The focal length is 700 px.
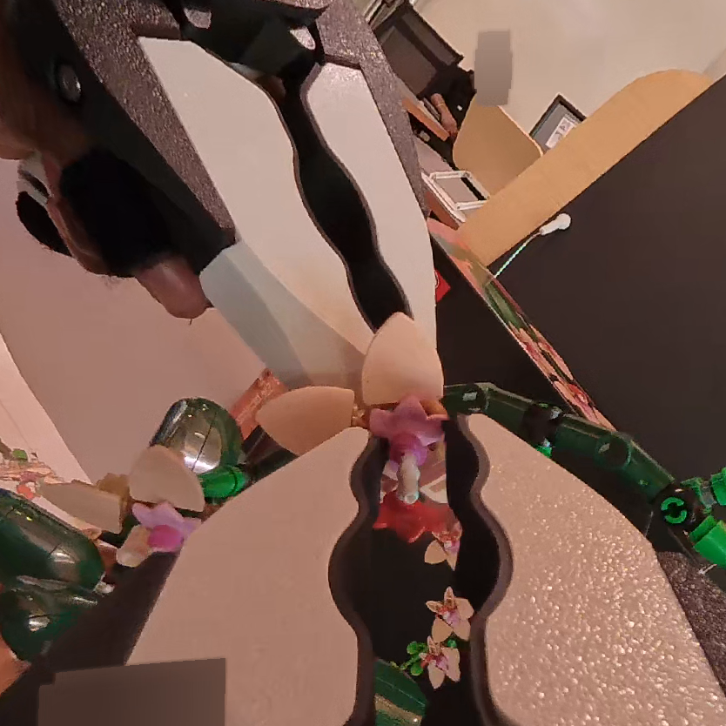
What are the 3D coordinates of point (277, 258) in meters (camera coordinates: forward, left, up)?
(0.147, 0.016, 0.018)

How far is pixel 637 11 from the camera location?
16.836 ft

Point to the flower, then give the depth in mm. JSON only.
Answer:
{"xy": [399, 368], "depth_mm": 145}

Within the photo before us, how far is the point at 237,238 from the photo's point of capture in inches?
5.65

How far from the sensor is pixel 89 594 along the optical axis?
0.166 metres

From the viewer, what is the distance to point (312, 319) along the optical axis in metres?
0.147

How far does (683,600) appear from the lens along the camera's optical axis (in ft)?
0.259

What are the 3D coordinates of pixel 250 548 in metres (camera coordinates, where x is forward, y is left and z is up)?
(0.093, 0.015, -0.026)

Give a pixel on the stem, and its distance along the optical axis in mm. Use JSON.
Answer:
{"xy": [604, 449], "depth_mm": 132}

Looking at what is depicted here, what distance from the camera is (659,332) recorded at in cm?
46.1

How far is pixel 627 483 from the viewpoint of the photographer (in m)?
0.132

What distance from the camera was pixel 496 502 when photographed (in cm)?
10.0

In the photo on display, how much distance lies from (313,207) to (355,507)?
98 millimetres
